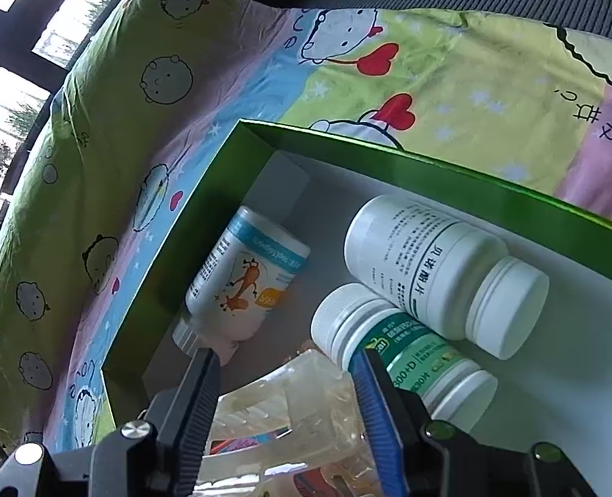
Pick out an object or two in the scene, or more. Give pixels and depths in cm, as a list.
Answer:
- green label (404, 354): 13.1 cm
- plain white bottle (447, 275): 12.5 cm

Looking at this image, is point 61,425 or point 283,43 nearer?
point 283,43

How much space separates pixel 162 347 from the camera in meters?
0.252

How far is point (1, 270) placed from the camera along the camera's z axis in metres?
0.521

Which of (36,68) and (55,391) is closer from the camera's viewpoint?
(55,391)

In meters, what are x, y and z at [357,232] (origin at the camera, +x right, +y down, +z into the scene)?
(0.022, -0.007, 0.162)

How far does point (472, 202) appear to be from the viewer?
0.124m

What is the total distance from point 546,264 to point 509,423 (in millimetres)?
66

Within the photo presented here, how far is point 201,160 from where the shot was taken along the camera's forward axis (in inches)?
16.07

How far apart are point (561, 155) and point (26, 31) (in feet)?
4.407

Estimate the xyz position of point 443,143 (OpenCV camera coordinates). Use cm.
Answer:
(8.3, -6.4, 21.1)

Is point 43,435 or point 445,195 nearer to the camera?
point 445,195

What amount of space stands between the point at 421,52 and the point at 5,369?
833 millimetres

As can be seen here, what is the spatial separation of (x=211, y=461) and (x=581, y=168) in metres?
0.206

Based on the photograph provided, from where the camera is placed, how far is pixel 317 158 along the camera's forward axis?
20.8cm

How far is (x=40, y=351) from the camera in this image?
1.793ft

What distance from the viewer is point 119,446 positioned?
0.065m

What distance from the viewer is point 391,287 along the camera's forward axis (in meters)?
0.148
